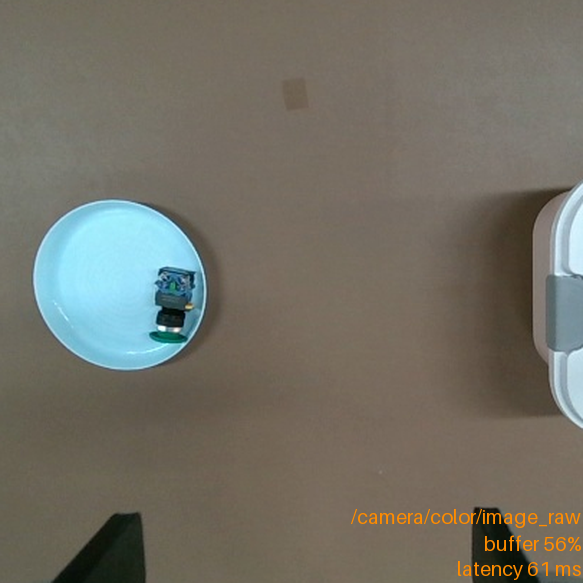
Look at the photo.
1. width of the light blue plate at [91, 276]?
Approx. 188 mm.
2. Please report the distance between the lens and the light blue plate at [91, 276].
Approx. 610 mm.
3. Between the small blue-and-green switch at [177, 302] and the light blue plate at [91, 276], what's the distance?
Approx. 109 mm.
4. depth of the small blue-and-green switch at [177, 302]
Approx. 587 mm.
